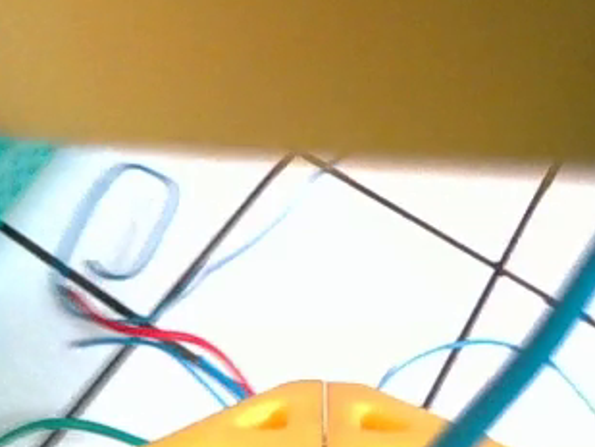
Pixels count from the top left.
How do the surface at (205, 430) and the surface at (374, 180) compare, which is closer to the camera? the surface at (205, 430)
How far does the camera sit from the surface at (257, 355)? 283 mm
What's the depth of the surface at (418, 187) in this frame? 328 mm
